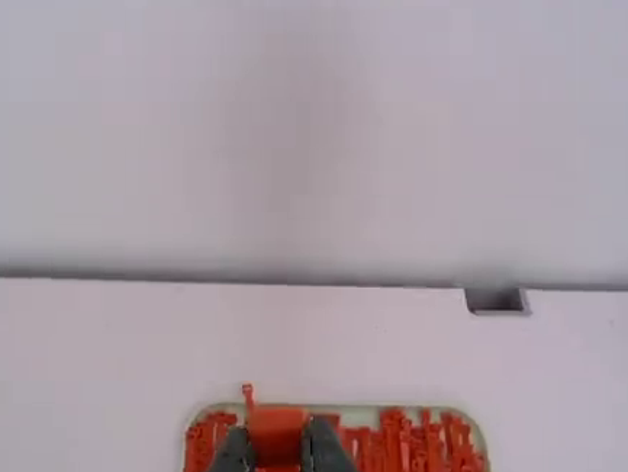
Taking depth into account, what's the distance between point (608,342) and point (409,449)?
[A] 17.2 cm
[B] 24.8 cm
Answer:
[B]
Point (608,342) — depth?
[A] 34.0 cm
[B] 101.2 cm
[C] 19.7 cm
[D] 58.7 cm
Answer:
[D]
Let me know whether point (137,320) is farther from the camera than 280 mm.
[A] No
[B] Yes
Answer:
[B]
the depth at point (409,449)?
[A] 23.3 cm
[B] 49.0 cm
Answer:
[B]
